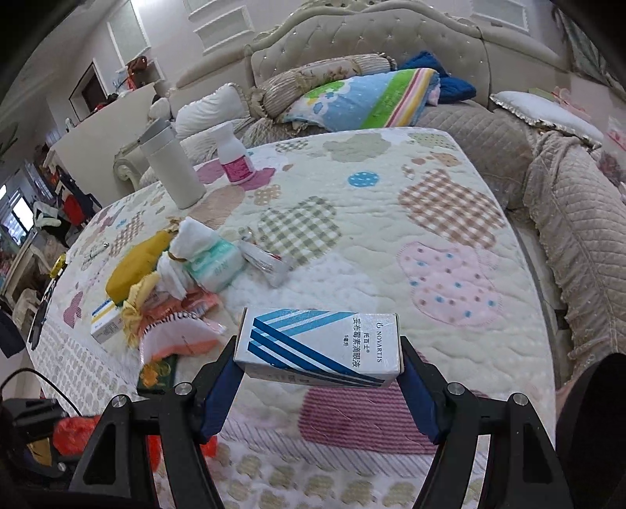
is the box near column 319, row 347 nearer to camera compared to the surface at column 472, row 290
Yes.
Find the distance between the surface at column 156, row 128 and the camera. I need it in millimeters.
261 mm.
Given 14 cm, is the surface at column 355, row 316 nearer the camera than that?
Yes.
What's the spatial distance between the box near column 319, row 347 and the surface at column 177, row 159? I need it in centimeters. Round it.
39 cm.
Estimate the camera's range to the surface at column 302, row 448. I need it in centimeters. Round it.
13 cm.
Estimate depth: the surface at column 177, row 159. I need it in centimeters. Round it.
32 cm.
